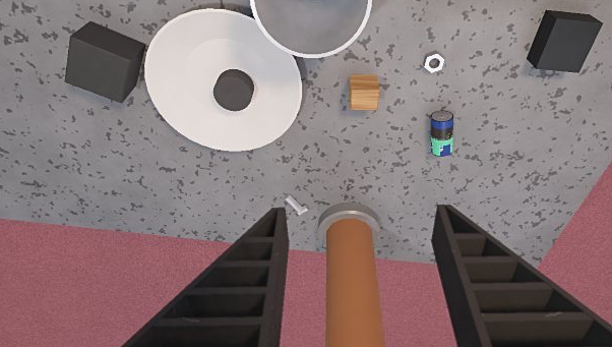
Q: What's the distance from my viewpoint to the battery seen at (441, 132) (meters)? Leave out the unit.
A: 0.487
Q: How far is the spot at pixel (136, 203) beyond the nut seen at (436, 64) as seen from the camera (meters)? Leave out the unit.
A: 0.151
Q: Please compare the spot at pixel (582, 261) and the cap seen at (234, 90) and say which is nearer to the camera.
A: cap seen at (234, 90)
Q: Distance of the block seen at (363, 93) relative to the cap seen at (234, 90) (meters)? Leave out the unit.
A: 0.140
Q: When you look at this photo, can you tell me which of the two, the plate seen at (198, 67) or the spot at pixel (288, 153), is positioned farther away from the camera that took it?
A: spot at pixel (288, 153)
Q: For this image, is the block seen at (363, 93) less than 0.3 meters away from the camera? (yes/no)
A: No
Q: Estimate how far from the lens the spot at pixel (233, 108) is. (in meters) Leave out the unit.
A: 0.482
